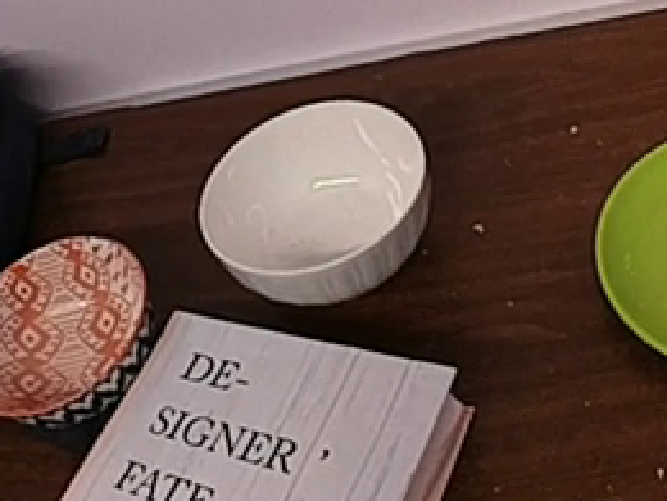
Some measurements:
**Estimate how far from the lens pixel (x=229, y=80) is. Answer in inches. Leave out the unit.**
25.1

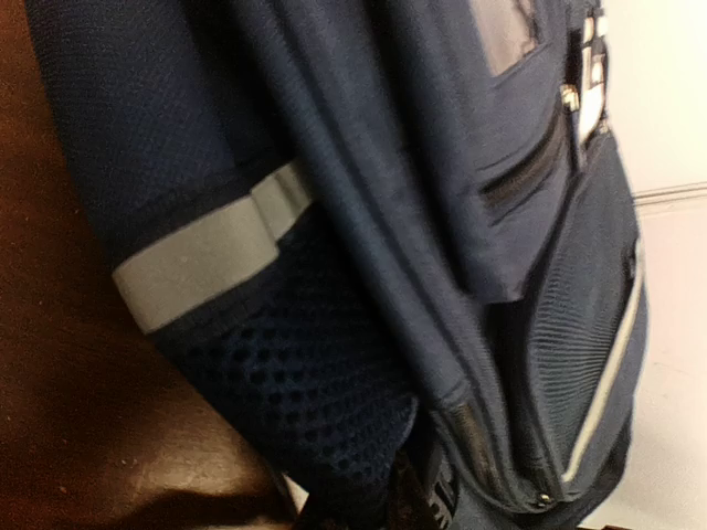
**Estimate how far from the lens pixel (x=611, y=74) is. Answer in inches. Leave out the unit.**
18.8

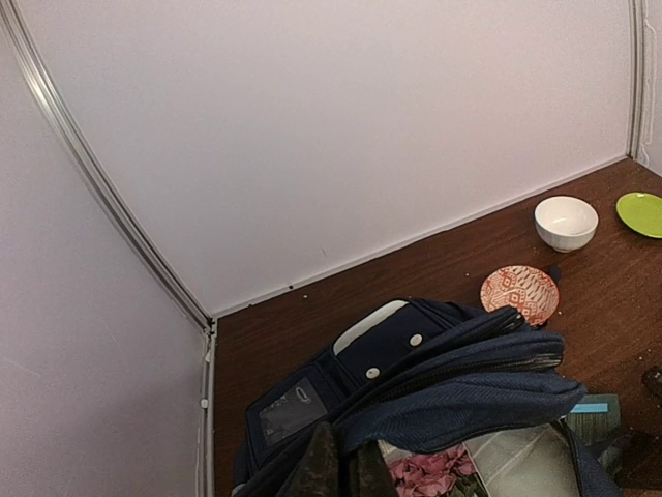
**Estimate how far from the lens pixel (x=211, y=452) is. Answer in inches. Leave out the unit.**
18.6

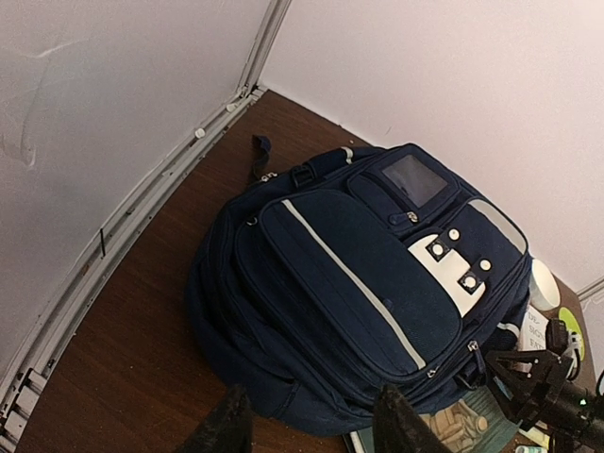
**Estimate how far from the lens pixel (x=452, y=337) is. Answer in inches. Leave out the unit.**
11.7

